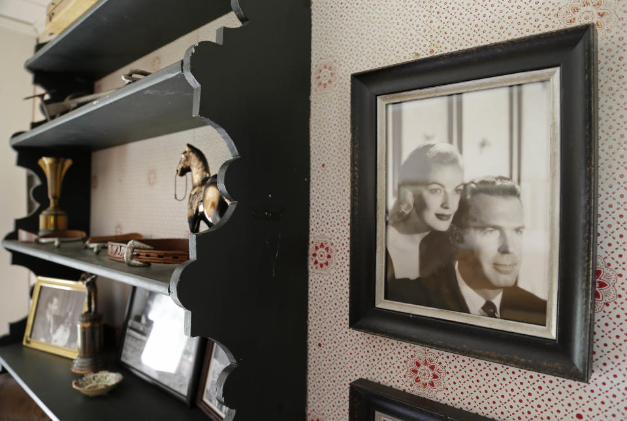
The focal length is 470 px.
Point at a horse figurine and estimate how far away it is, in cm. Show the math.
Position in the image: (201, 190)
Edge pixels: (189, 143), (210, 227)
Size in pixels = √((210 − 189)² + (227 − 143)²) = 87 px
Physical size ≈ 14.6 cm
Depth = focal length × physical size / size in pixels = 470 × 14.6 / 87 = 78.9 cm
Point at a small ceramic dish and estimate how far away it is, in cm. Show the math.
Position in the image: (96, 382)
Edge pixels: (72, 386), (122, 378)
Size in pixels = √((122 − 72)² + (386 − 378)²) = 51 px
Physical size ≈ 10.4 cm
Depth = focal length × physical size / size in pixels = 470 × 10.4 / 51 = 95.8 cm
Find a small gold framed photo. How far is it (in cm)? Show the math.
Position in the image: (55, 316)
Edge pixels: (49, 352), (61, 279)
Size in pixels = √((61 − 49)² + (352 − 279)²) = 74 px
Physical size ≈ 18.9 cm
Depth = focal length × physical size / size in pixels = 470 × 18.9 / 74 = 120.0 cm
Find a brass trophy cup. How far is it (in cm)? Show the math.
Position in the image: (53, 194)
Edge pixels: (51, 232), (55, 157)
Size in pixels = √((55 − 51)² + (232 − 157)²) = 75 px
Physical size ≈ 19.9 cm
Depth = focal length × physical size / size in pixels = 470 × 19.9 / 75 = 124.7 cm
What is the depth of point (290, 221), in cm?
74.1
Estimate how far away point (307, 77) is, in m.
0.776
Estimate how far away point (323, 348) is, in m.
0.767
